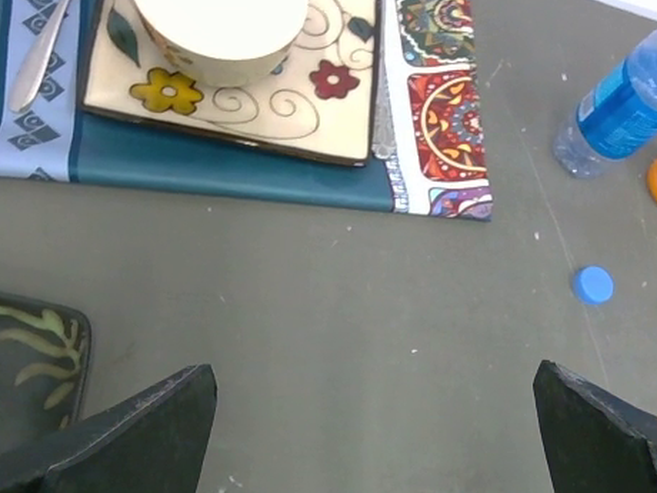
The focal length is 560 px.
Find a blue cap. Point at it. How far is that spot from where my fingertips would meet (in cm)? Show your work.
Where the fingertips would meet: pixel (372, 377), depth ~ 14.9 cm
Blue cap: pixel (594, 286), depth ~ 47.6 cm
Ahead = object depth - fingertip depth = 47.6 - 14.9 = 32.7 cm
Right of the fingertips ~ 19.3 cm
Down from the fingertips ~ -3.5 cm
Distance = sqrt(ahead**2 + right**2 + down**2) = sqrt(32.7**2 + 19.3**2 + (-3.5)**2) = 38.1 cm
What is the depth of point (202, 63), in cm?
36.7
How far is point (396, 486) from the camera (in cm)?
38.6
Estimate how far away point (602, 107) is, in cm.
44.8
